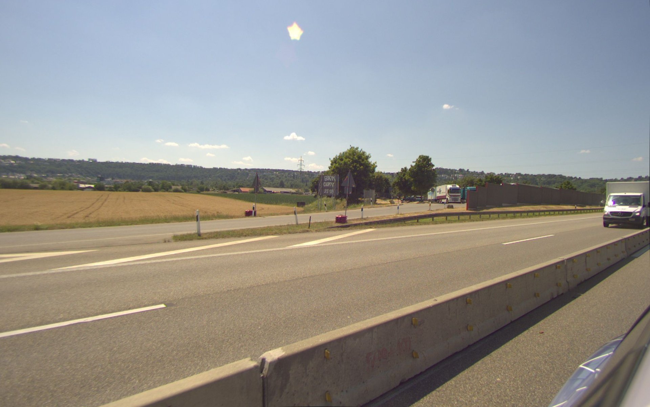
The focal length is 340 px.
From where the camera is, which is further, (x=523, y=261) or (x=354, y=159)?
(x=354, y=159)

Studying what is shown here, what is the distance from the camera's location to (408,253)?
9.72 m

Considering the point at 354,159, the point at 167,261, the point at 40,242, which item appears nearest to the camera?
the point at 167,261

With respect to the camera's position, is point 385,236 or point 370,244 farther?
point 385,236

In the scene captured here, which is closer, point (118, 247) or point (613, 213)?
point (118, 247)

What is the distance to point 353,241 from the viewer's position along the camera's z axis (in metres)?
12.4

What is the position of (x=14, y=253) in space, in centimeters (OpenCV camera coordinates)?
(-857, 145, 941)

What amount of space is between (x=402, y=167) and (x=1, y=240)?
72.9m

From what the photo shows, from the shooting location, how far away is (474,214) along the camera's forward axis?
34.1m

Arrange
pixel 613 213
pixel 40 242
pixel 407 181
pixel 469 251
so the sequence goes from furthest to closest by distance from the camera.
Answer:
1. pixel 407 181
2. pixel 613 213
3. pixel 40 242
4. pixel 469 251

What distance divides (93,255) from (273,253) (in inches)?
191

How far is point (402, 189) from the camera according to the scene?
76805mm

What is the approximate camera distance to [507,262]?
8366 millimetres

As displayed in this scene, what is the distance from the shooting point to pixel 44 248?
10298 millimetres

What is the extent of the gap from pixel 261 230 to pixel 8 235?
9.94 metres

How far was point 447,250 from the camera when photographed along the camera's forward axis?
34.4 feet

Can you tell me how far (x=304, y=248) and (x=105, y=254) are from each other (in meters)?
5.65

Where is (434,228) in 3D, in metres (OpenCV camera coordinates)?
(6.42, 1.57, 19.02)

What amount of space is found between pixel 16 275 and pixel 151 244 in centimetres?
463

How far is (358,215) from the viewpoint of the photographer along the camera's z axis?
1142 inches

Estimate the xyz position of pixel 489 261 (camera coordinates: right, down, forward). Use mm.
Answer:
(4301, 1512, 8584)

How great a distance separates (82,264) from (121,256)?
3.35 ft

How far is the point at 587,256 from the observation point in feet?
22.0
